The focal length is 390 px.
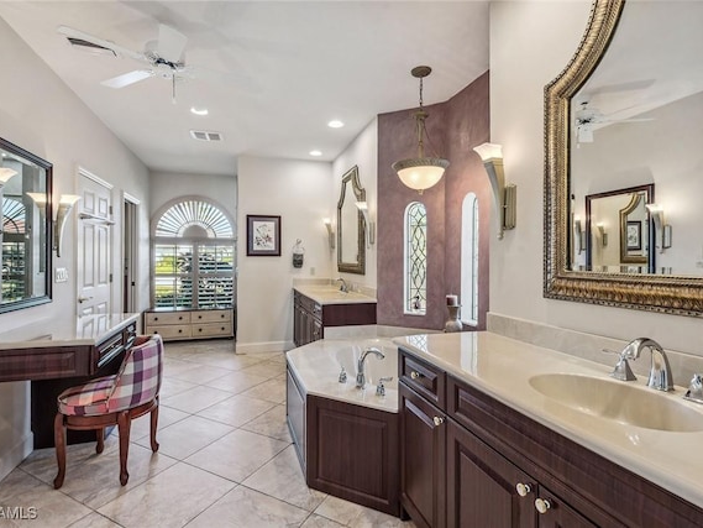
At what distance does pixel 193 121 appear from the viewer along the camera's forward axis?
421 centimetres

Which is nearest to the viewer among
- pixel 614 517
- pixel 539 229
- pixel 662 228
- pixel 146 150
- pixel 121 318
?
pixel 614 517

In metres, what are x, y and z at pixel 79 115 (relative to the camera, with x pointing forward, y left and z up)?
(3.61, 2.54, 1.38)

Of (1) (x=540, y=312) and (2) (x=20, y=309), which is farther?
(2) (x=20, y=309)

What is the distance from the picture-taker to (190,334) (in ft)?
20.7

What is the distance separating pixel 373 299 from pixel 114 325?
236 cm

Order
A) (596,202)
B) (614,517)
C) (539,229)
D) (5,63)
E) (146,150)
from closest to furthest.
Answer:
1. (614,517)
2. (596,202)
3. (539,229)
4. (5,63)
5. (146,150)

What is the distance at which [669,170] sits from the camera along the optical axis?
1.36m

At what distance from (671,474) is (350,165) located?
4.66m

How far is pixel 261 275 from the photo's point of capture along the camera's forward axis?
18.5ft

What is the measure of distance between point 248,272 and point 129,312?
1.92 meters

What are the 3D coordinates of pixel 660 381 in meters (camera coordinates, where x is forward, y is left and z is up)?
(1.27, -1.00, -0.38)

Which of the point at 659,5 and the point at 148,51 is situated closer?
the point at 659,5

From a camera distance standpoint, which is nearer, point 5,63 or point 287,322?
point 5,63

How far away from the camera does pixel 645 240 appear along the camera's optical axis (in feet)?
4.70

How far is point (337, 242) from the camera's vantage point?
555 centimetres

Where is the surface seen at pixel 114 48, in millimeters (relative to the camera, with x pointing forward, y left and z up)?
(2213, 1360, 1231)

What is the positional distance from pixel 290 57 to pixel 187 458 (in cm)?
297

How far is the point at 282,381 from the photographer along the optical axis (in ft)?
14.3

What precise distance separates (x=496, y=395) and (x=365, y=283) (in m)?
3.24

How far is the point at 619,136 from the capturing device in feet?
5.03

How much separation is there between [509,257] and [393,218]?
1.91 m

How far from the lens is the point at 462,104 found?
342 centimetres
